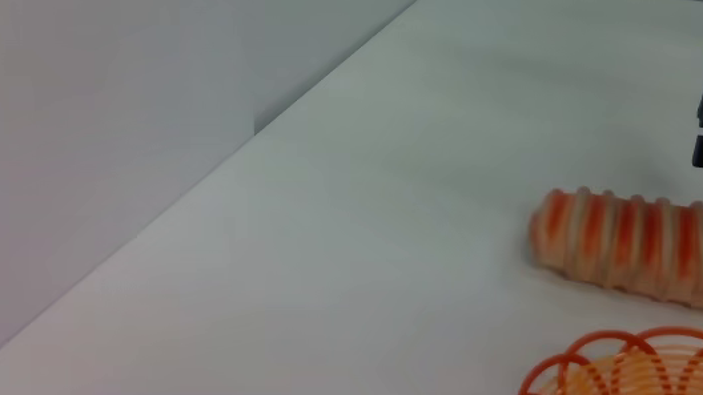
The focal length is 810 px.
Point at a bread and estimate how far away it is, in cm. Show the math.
Location: (659, 249)
Opposite edges: (648, 296), (664, 200)
Apparent size = √((664 − 648)² + (296 − 200)²) = 97 px
Actual size ≈ 5.0 cm
Distance from the camera = focal length × actual size / apparent size = 810 × 5.0 / 97 = 41.8 cm
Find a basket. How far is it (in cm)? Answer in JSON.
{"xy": [671, 367], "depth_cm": 36.1}
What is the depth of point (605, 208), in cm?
42.7
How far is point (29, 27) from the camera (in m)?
0.376
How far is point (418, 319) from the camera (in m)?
0.417
